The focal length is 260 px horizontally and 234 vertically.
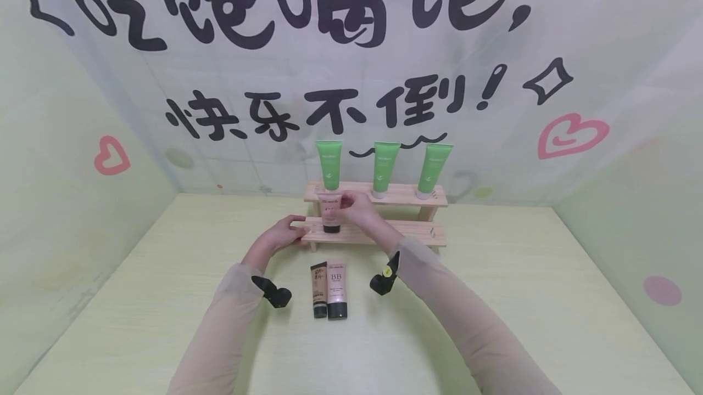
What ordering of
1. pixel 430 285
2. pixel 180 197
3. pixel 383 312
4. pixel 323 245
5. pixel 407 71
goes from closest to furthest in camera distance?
pixel 430 285, pixel 407 71, pixel 383 312, pixel 323 245, pixel 180 197

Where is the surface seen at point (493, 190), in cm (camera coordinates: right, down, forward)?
(33.7, -1.6, 61.3)

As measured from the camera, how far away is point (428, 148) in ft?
1.429

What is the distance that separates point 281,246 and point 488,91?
0.473m

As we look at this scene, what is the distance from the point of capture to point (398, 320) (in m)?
0.442

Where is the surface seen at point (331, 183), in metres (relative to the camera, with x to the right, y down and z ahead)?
(-0.041, -0.027, 0.500)

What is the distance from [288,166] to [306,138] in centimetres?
10.3

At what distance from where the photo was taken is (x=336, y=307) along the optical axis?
1.532 ft

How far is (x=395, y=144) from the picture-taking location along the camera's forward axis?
1.465ft

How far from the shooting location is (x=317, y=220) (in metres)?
0.557

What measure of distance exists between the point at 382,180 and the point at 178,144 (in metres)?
0.449

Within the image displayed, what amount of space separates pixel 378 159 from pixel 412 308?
0.991ft

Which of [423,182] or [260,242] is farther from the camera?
[423,182]

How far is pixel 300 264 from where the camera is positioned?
1.735ft

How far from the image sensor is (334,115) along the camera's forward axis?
471 millimetres

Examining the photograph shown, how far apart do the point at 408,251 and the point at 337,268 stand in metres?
0.197

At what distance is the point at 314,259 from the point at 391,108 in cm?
36.4

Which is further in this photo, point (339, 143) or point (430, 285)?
point (339, 143)

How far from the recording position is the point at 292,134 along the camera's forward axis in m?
0.510

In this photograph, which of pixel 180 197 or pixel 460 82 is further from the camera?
pixel 180 197

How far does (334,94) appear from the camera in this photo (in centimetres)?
43.8

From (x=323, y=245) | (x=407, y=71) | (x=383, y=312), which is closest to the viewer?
(x=407, y=71)

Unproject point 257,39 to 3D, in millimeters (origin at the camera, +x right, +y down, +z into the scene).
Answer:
(-137, -252, 369)
